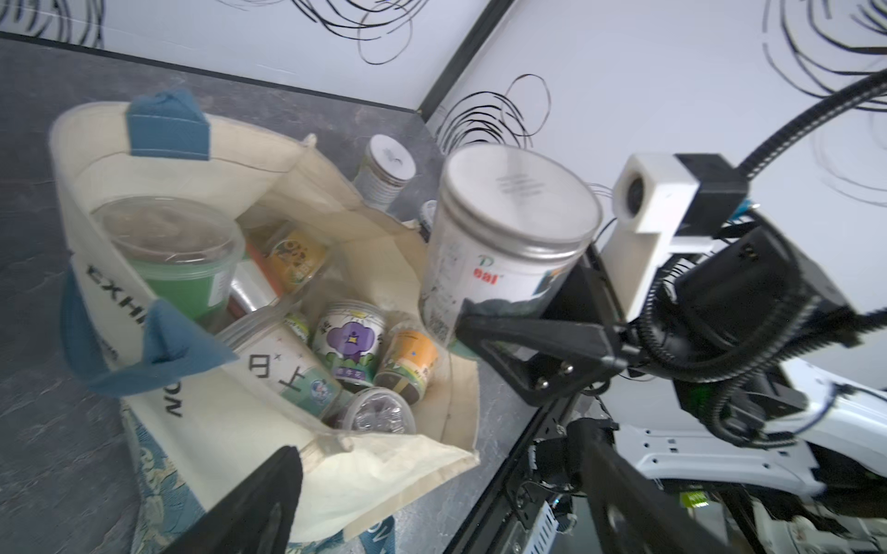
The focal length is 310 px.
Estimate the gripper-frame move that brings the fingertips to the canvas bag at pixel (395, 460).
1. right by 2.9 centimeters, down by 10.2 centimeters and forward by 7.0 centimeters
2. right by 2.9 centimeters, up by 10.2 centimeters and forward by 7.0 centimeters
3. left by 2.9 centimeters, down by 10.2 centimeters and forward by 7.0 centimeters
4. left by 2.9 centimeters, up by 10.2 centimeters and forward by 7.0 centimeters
3
